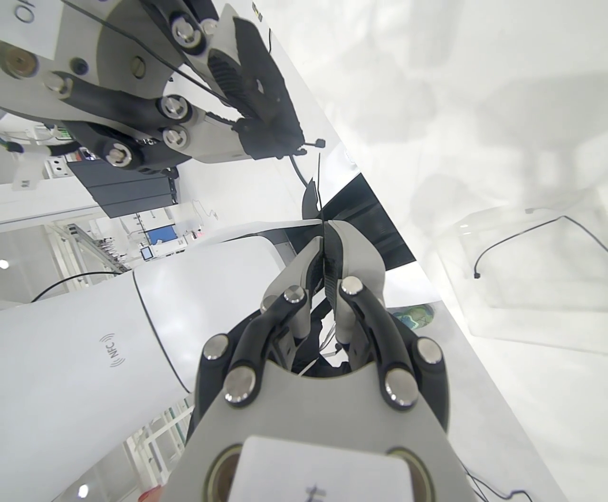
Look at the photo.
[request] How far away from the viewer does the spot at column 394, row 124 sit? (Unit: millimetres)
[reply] 216
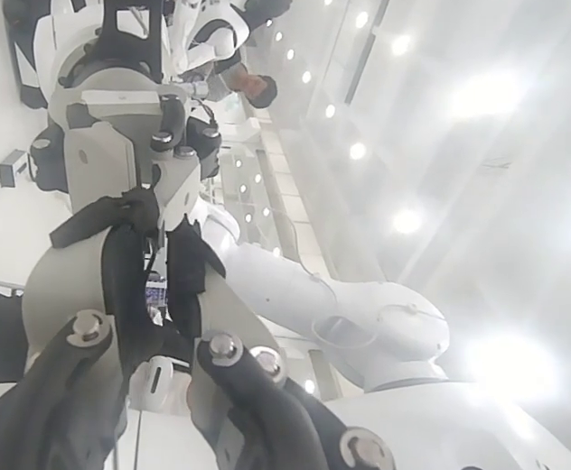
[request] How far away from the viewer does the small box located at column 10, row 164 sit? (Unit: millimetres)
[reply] 1789
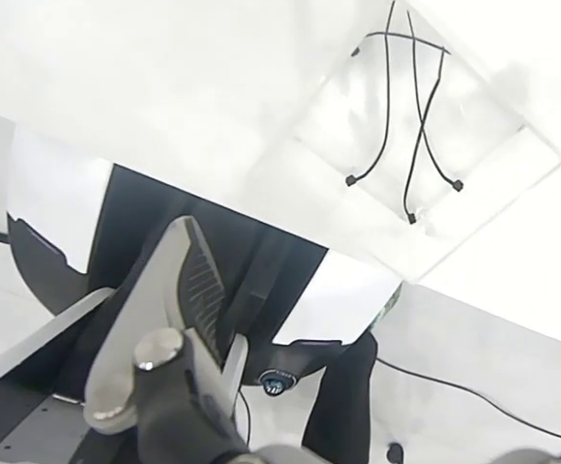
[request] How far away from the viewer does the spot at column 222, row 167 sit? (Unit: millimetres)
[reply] 240
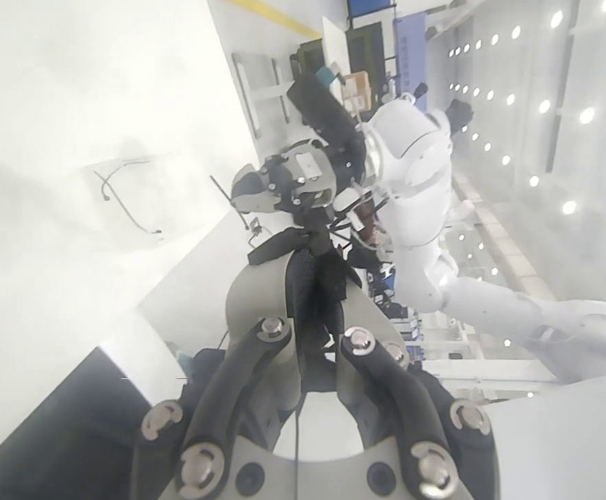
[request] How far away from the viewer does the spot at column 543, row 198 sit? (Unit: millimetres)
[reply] 4854
